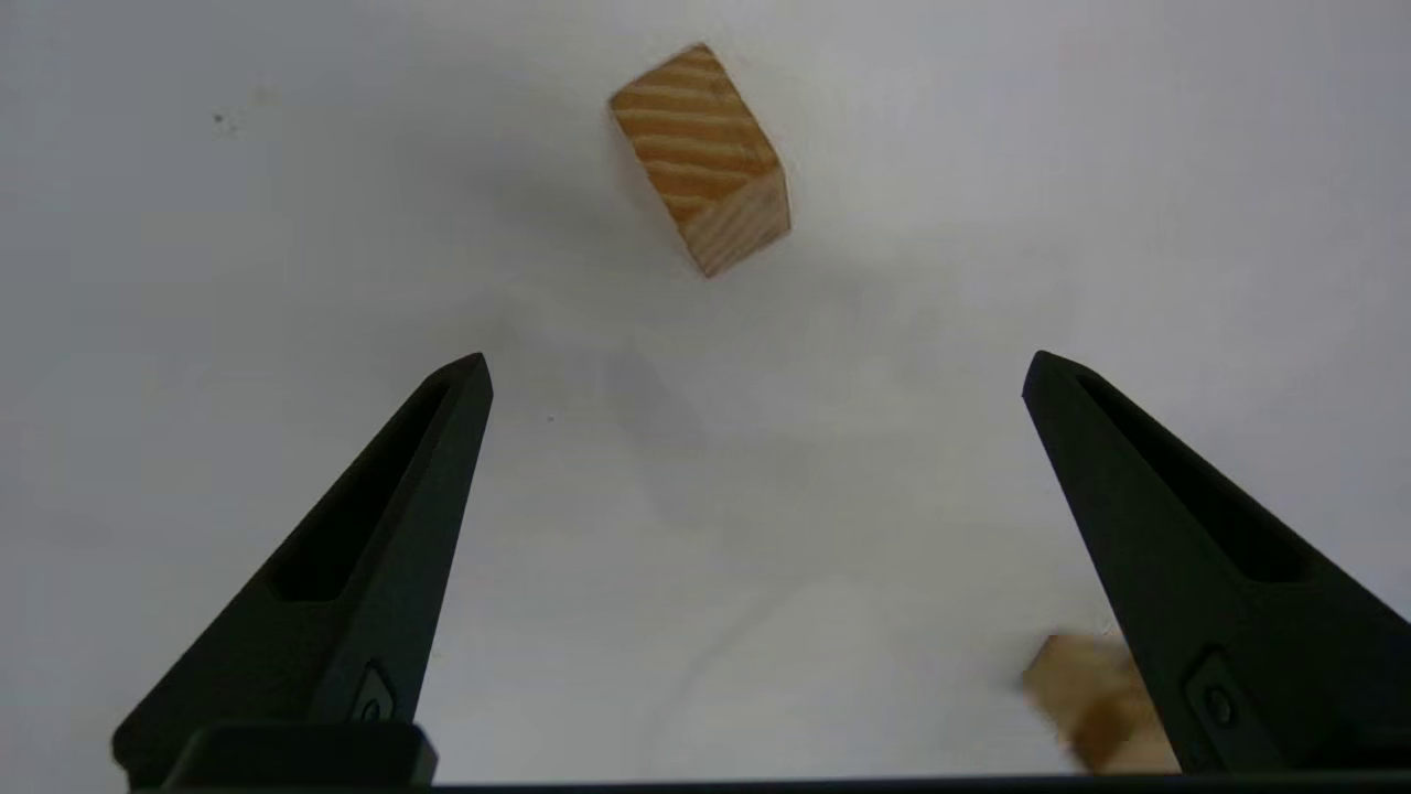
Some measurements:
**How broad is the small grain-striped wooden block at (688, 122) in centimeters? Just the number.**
2.5

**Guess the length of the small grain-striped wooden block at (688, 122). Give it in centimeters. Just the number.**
4.6

